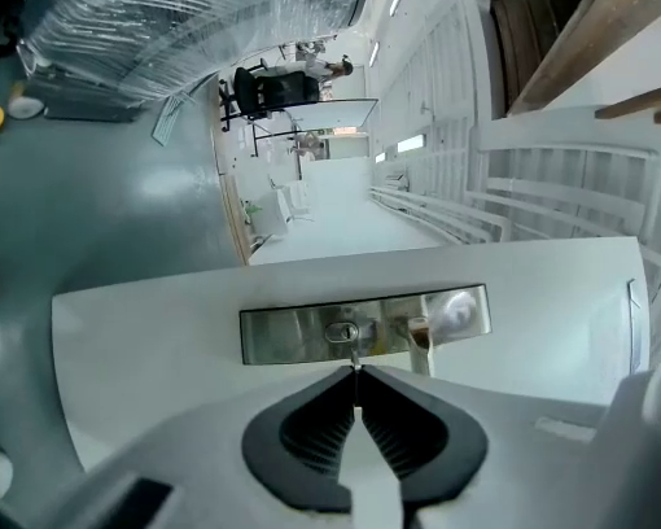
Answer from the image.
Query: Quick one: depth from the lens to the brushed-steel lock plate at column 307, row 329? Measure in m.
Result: 0.22
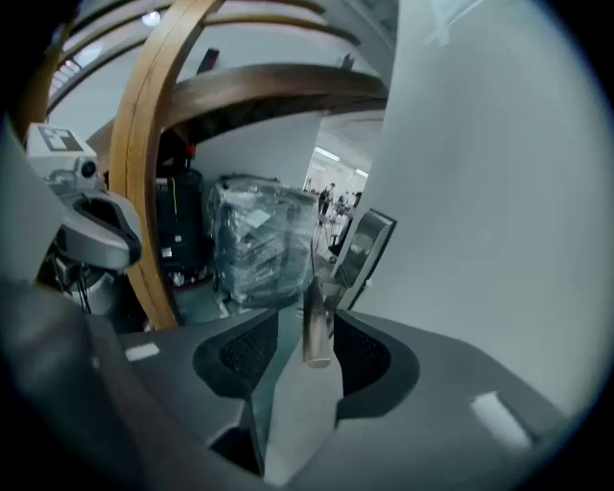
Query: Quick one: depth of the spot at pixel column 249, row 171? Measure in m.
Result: 1.82
